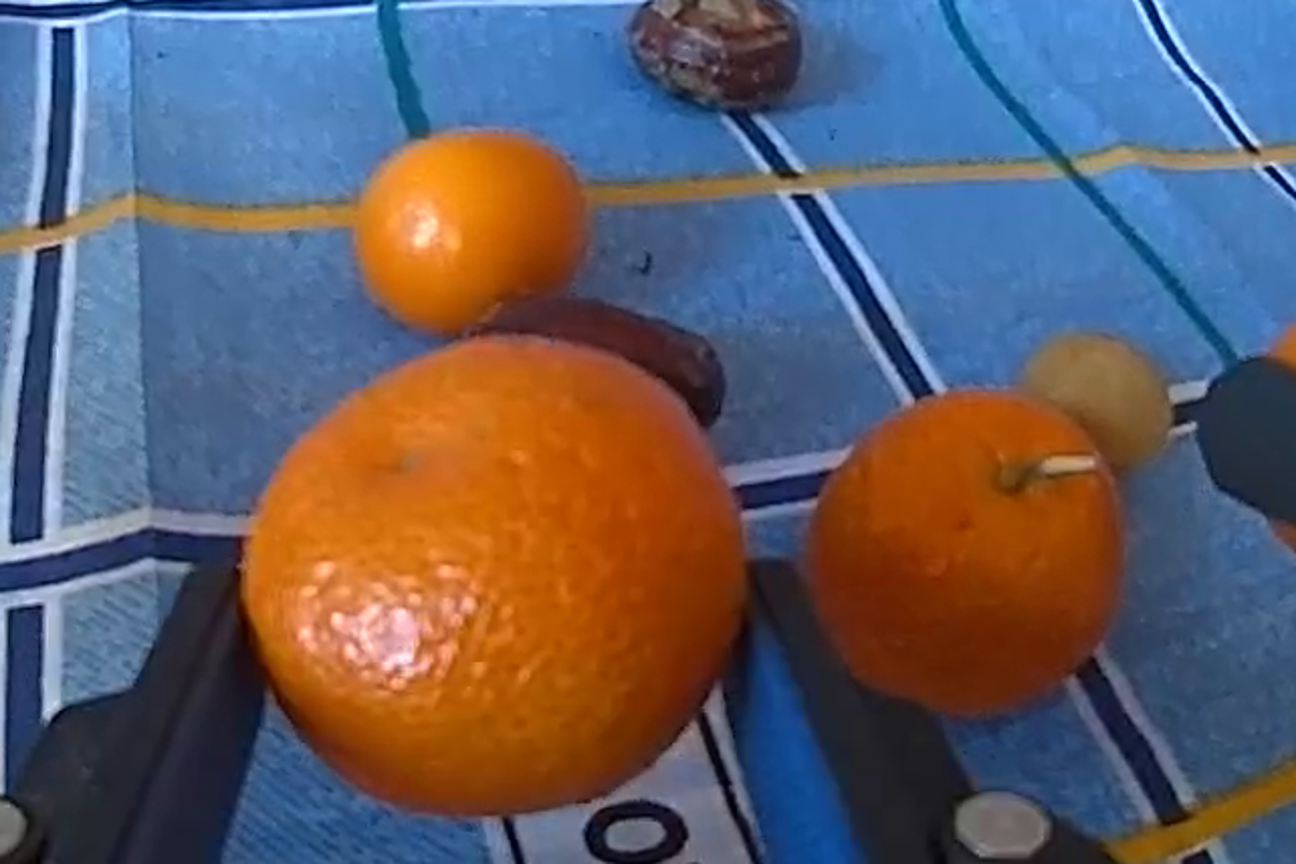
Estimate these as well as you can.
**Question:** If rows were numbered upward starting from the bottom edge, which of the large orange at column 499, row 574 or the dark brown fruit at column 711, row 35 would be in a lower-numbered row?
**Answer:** The large orange.

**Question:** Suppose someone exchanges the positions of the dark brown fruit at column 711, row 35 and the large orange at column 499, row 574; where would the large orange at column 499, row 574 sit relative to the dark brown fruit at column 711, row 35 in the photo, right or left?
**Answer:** Right.

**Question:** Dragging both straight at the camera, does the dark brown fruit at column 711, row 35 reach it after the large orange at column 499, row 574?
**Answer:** Yes.

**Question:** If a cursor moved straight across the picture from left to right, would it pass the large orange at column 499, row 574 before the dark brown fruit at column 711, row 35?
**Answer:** Yes.

